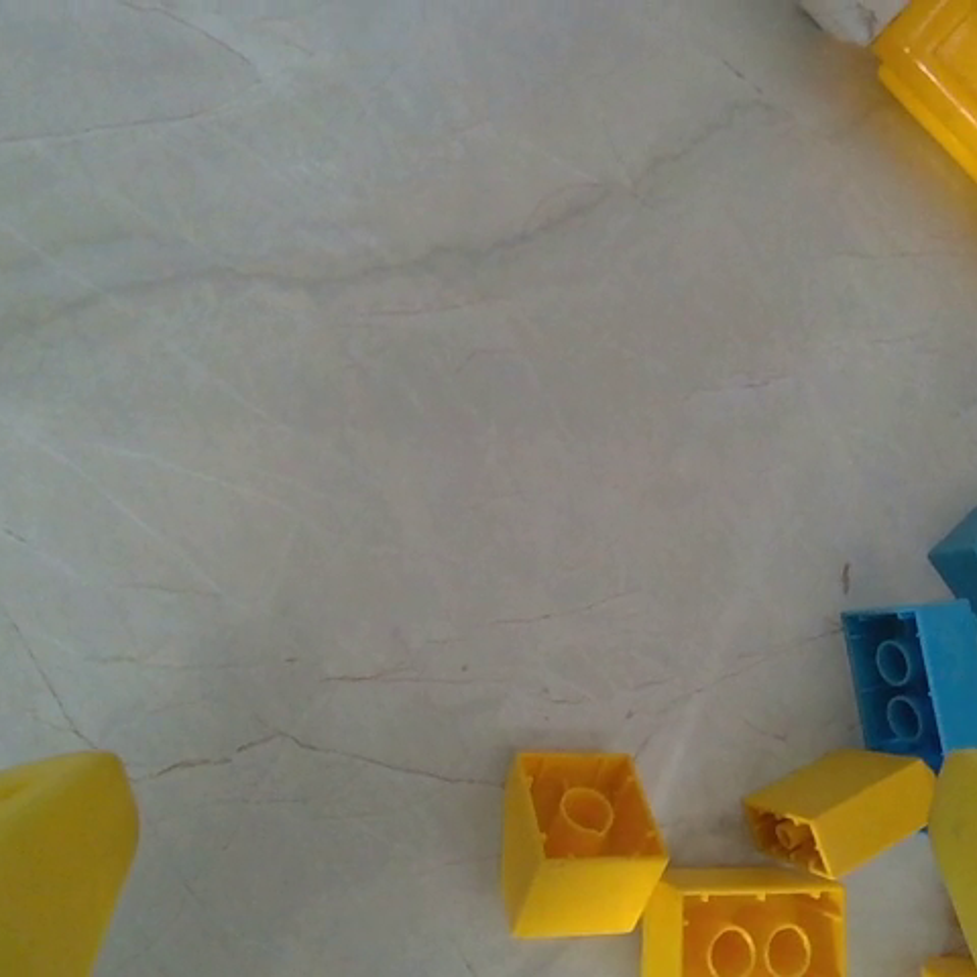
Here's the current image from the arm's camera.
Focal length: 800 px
Q: The yellow lego brick at 585,855: how wide?
A: 0.039 m
Q: At what distance from the camera does the yellow-orange lego at 715,921 appear?
A: 0.194 m
Q: What's the distance from my viewpoint to the yellow lego brick at 585,855?
A: 0.187 m
